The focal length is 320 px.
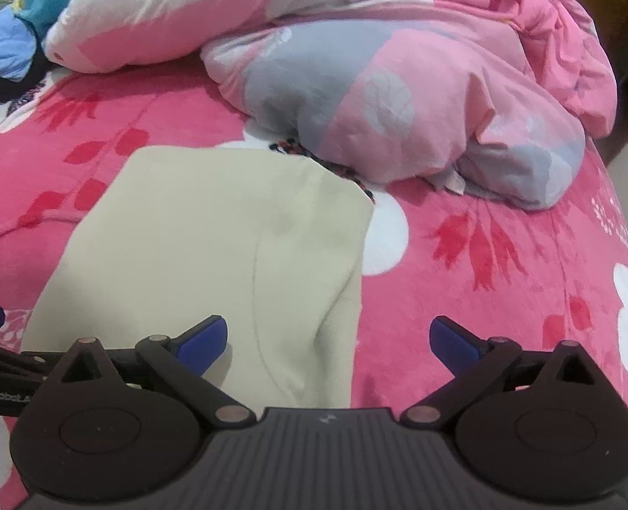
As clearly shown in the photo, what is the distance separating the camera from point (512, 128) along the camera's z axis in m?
0.271

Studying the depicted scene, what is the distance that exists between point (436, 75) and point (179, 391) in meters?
0.273

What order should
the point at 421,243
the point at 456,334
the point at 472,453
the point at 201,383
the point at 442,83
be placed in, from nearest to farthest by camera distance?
1. the point at 472,453
2. the point at 201,383
3. the point at 456,334
4. the point at 442,83
5. the point at 421,243

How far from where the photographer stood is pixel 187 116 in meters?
0.332

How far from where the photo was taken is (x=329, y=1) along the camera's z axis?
269mm

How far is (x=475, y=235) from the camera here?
1.015ft

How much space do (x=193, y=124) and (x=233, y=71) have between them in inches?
2.95

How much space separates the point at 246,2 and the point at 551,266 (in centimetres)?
44.6

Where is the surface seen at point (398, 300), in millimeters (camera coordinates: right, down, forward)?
(70, 38, 262)

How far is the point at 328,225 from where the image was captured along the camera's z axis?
9.79 inches

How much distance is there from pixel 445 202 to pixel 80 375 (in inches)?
13.41

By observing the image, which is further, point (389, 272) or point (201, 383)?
point (389, 272)

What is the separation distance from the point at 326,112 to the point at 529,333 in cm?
28.6

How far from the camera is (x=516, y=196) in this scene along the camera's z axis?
318 mm

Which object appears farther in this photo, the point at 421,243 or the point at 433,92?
the point at 421,243

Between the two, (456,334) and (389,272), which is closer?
(456,334)

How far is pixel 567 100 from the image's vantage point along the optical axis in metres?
0.397

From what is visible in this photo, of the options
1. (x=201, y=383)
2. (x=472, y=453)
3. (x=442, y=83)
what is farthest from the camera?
(x=442, y=83)

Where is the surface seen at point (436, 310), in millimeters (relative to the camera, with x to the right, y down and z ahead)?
(105, 48, 262)

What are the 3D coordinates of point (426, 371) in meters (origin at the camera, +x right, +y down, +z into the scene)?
(0.089, 0.093, 0.234)

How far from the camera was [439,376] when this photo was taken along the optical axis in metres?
0.233

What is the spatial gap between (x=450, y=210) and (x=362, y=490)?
1.060 feet

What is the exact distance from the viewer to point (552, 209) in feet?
1.153
